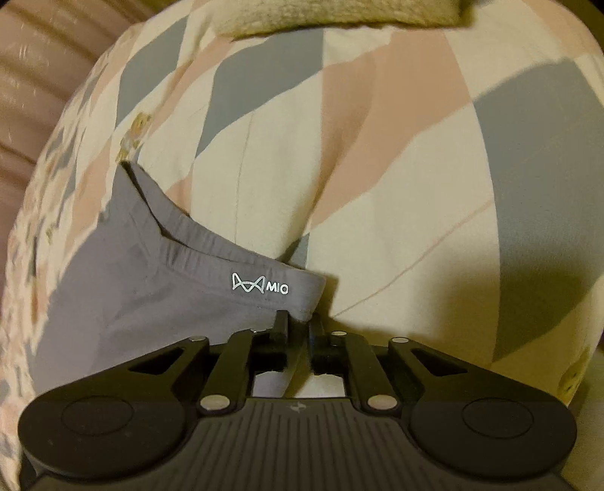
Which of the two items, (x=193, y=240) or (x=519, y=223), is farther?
(x=193, y=240)

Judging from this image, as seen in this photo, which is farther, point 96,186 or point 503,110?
point 96,186

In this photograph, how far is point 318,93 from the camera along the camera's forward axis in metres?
0.201

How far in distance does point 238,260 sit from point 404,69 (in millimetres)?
191

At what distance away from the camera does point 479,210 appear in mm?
112

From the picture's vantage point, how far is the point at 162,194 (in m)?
0.248

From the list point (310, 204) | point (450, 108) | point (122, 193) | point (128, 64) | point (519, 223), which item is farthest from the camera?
point (128, 64)

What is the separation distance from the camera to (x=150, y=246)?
229mm

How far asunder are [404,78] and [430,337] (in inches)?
7.14

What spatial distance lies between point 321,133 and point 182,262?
0.466 ft

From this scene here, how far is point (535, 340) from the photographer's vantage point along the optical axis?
8.9cm

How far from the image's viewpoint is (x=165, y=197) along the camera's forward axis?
0.244 meters

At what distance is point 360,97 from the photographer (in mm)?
189

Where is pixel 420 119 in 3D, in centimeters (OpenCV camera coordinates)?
(7.4, -8.6, 15.1)

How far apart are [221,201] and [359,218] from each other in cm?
11.0

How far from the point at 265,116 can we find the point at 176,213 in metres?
0.113

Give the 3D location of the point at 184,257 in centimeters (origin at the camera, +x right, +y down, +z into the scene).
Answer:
(-9.0, 0.0, 20.4)

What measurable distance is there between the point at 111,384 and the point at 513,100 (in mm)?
223

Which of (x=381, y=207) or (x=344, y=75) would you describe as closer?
(x=381, y=207)

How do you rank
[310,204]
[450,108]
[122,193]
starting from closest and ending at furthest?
[450,108], [310,204], [122,193]

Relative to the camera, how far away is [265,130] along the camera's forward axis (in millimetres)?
209

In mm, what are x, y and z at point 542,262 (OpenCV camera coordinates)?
(108, 2, 93)

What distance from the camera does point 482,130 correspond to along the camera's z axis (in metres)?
0.120
